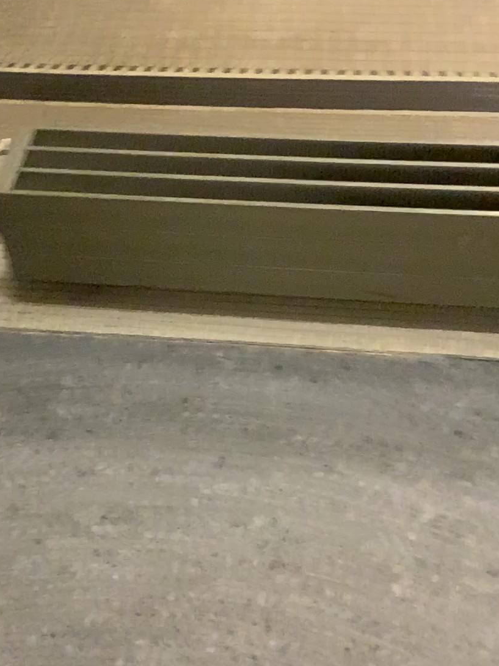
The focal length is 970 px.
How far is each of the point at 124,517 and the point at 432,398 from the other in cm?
57

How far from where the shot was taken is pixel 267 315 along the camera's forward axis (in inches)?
72.5

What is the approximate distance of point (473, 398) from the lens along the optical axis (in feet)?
5.55

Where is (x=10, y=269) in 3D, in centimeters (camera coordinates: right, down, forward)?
(-45, -12, 179)

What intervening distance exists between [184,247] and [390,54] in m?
1.08

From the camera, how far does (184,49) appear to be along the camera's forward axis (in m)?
2.55

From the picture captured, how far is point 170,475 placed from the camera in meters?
1.59

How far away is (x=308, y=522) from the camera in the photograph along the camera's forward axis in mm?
1532

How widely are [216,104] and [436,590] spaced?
1.29m

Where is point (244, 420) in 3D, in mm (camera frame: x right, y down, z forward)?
(-10, 150, 1662)

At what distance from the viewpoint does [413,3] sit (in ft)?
8.70

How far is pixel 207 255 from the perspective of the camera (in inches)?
66.9

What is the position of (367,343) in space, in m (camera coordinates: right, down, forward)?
(0.21, 0.02, 1.78)

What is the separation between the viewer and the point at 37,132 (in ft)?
5.83

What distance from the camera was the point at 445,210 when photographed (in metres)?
1.62
